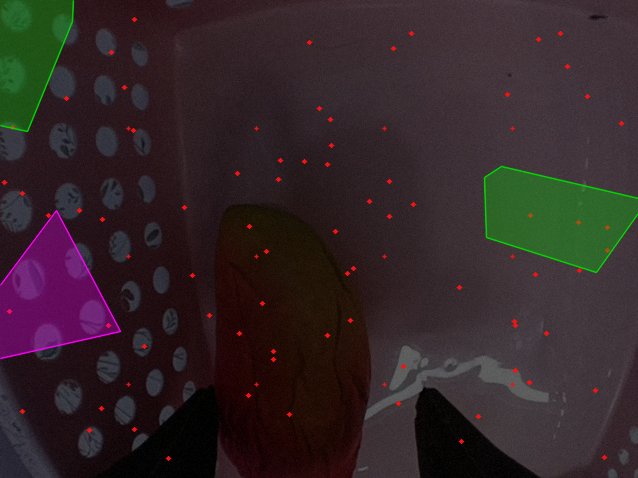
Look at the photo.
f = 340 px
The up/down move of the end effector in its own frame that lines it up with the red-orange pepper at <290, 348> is 2.6 centimetres up.
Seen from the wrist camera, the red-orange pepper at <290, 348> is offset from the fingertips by 0.7 centimetres to the left.
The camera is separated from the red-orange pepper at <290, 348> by 8.2 centimetres.
